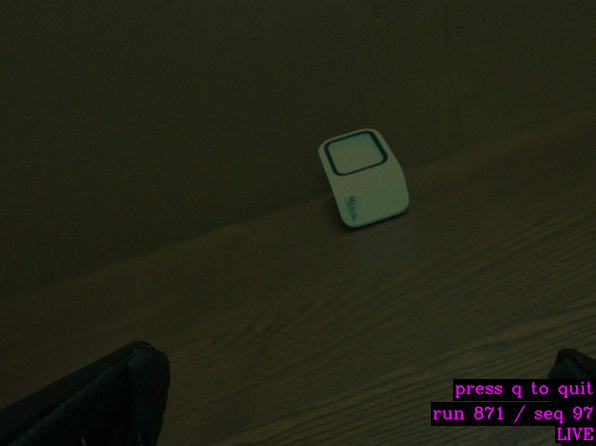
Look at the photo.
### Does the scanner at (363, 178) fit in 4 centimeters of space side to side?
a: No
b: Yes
a

